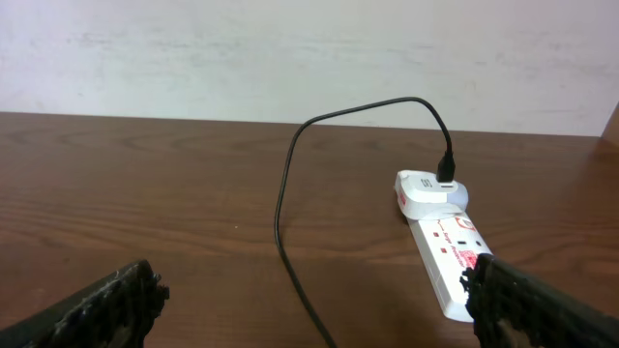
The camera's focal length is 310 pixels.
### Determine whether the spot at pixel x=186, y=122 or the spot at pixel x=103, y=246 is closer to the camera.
spot at pixel x=103, y=246

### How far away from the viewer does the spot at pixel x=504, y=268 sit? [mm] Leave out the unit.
80

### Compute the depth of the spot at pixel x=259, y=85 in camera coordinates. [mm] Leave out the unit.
573

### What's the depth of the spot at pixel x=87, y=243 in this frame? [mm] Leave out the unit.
333

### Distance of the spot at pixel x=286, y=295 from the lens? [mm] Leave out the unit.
280

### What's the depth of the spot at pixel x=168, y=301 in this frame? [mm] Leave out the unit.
274

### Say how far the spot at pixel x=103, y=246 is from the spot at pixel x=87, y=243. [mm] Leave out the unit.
20

